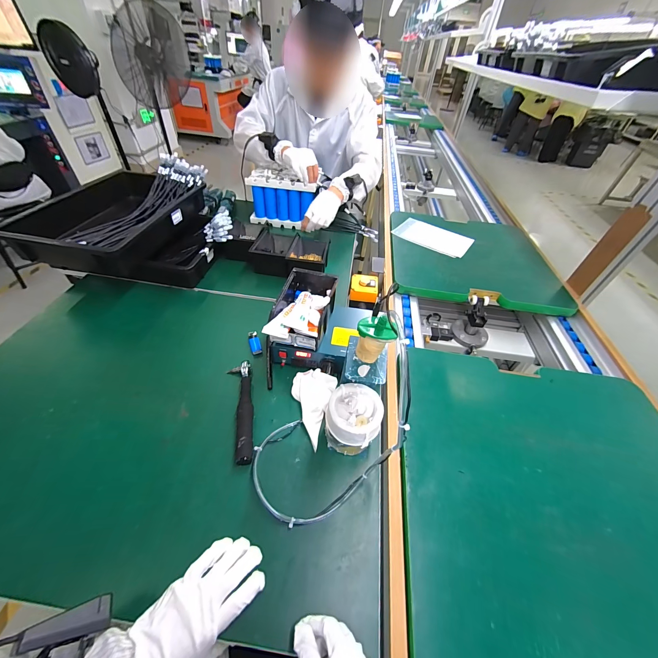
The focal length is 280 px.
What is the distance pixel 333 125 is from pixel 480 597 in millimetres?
1317

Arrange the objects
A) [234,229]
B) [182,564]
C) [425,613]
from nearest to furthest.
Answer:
1. [425,613]
2. [182,564]
3. [234,229]

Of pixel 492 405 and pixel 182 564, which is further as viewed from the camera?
pixel 492 405

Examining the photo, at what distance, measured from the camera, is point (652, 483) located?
431mm

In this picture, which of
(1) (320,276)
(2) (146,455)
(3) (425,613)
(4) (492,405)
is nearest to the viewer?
(3) (425,613)

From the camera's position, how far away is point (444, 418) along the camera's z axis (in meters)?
0.50

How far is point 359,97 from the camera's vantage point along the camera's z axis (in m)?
1.03

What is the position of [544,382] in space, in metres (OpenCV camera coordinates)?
(0.432, 0.107, 0.570)

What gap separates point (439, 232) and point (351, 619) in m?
1.01

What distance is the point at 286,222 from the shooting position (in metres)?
1.06

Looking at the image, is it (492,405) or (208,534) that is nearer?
(208,534)

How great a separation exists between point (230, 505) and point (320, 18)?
1242mm

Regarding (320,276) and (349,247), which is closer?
(320,276)

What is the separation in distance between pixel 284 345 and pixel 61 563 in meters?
0.43

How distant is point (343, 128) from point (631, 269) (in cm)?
232.4

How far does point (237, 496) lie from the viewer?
1.413 ft

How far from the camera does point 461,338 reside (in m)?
0.79

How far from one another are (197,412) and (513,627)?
53.2cm

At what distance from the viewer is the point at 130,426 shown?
0.50 m

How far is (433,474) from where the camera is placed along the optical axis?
433 mm

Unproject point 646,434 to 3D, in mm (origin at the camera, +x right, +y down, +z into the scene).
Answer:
(544, 181, 487)

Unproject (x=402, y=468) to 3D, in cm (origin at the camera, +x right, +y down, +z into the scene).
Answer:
(11.4, 21.7, 44.0)

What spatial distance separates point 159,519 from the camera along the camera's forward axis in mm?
407
